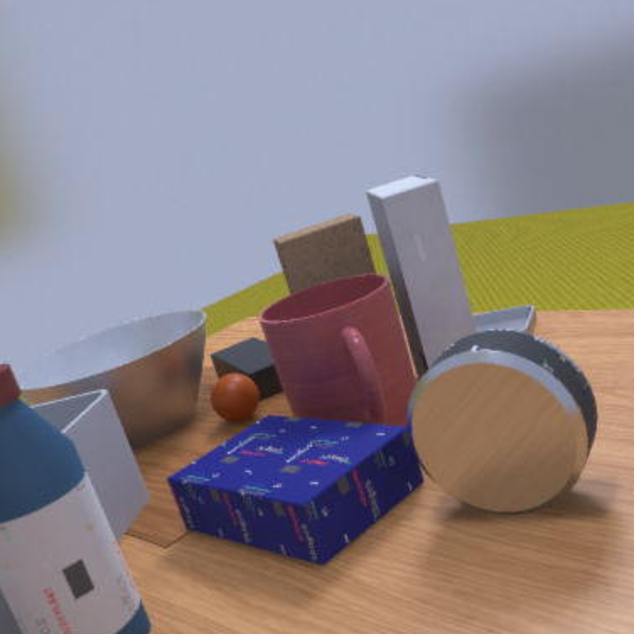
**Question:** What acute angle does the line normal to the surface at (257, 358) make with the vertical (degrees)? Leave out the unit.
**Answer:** 0

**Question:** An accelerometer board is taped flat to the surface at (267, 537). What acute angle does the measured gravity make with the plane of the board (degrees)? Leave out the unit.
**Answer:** 0

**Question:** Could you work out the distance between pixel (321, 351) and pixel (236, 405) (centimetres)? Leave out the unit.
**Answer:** 14.1

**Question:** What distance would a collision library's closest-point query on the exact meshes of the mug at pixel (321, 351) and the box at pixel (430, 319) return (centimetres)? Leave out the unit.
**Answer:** 1.0

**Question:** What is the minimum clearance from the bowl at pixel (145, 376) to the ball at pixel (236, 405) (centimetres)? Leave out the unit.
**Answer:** 2.4

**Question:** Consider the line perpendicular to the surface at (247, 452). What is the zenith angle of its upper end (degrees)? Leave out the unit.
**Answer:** 0

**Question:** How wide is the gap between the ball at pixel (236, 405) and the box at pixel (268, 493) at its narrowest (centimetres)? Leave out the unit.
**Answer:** 9.4

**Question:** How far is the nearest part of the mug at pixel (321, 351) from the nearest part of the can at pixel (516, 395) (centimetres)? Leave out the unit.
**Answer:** 5.1

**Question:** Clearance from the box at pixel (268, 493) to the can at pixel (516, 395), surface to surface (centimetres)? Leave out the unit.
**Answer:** 1.7

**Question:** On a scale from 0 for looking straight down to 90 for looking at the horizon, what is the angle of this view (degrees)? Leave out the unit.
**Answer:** 77

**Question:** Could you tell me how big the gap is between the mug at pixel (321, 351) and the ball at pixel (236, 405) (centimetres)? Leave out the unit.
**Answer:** 6.1

